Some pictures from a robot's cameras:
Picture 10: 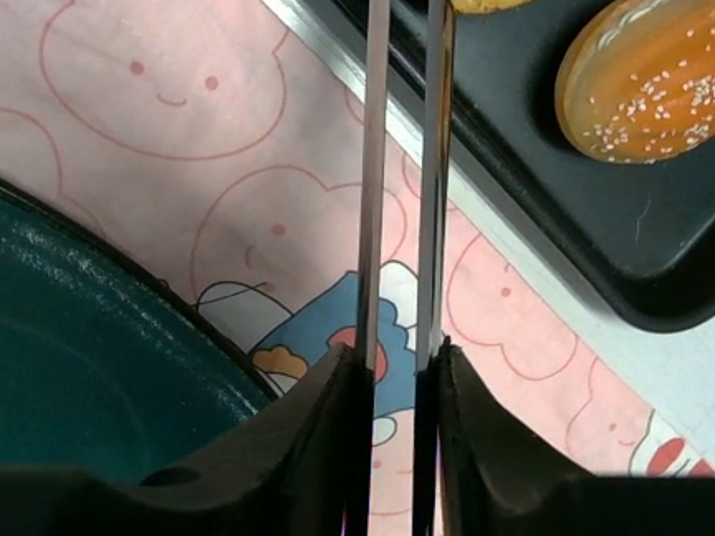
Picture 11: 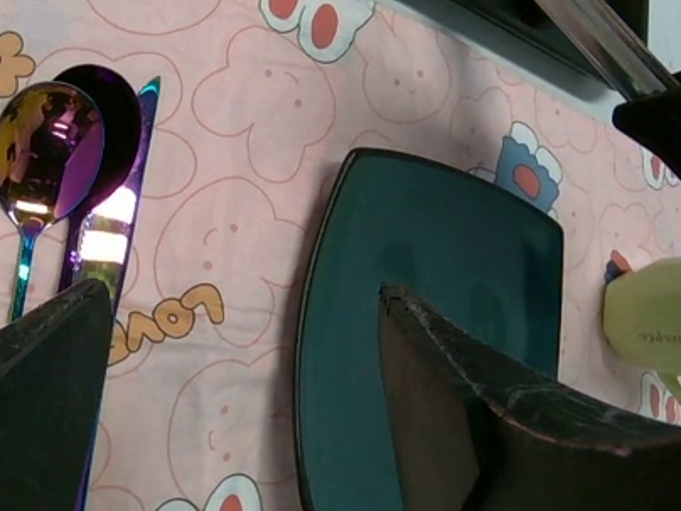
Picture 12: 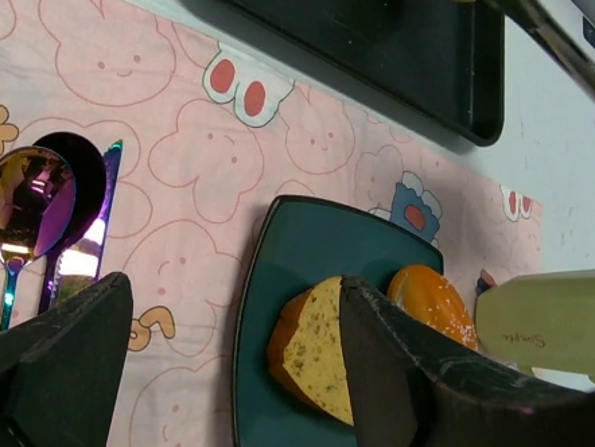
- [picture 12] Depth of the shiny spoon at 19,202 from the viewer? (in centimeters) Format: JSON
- {"answer_cm": 21.2}
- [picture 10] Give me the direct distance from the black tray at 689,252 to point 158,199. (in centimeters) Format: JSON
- {"answer_cm": 20.4}
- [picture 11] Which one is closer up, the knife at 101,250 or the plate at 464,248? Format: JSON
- {"answer": "knife"}
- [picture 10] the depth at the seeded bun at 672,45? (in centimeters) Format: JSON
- {"answer_cm": 18.7}
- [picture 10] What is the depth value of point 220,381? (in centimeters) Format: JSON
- {"answer_cm": 20.6}
